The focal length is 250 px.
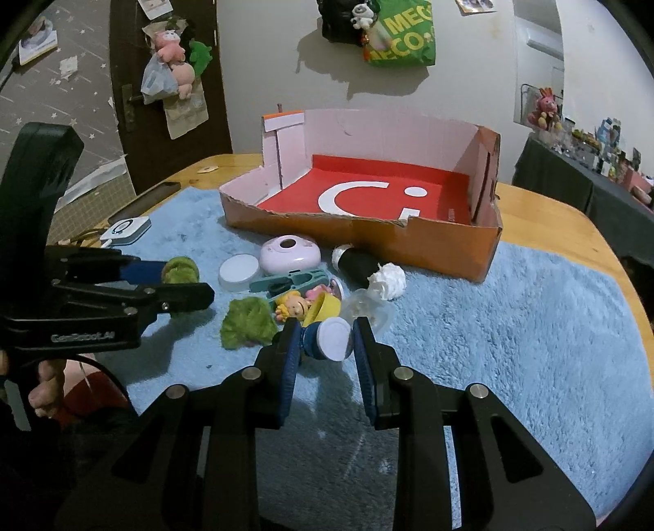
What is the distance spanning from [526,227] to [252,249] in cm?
35.0

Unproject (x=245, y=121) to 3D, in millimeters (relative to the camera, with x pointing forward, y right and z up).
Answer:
(1447, -538, 928)

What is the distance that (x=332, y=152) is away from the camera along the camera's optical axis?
0.39 meters

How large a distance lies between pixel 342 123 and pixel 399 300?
0.986ft

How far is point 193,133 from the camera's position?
1245 millimetres

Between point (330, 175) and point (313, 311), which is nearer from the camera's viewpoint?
point (313, 311)

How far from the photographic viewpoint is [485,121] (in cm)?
93.7

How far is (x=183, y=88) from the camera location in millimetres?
949

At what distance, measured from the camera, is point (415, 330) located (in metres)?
0.16

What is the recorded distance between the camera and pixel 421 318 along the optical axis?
16.6cm

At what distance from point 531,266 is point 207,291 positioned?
11.62 inches

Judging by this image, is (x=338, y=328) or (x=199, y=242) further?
(x=199, y=242)

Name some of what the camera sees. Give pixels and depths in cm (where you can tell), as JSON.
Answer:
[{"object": "small blue-and-white bottle", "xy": [327, 339], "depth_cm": 10.7}, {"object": "doll", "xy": [296, 307], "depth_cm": 16.5}, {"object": "wooden table", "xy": [551, 220]}]

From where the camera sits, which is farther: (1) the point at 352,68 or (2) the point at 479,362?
(1) the point at 352,68

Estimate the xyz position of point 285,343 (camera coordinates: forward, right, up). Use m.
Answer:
(0.096, -0.016, -0.033)

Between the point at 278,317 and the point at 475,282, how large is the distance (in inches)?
6.40

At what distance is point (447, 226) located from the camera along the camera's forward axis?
0.523 ft

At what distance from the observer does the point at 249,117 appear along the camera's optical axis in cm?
141.5
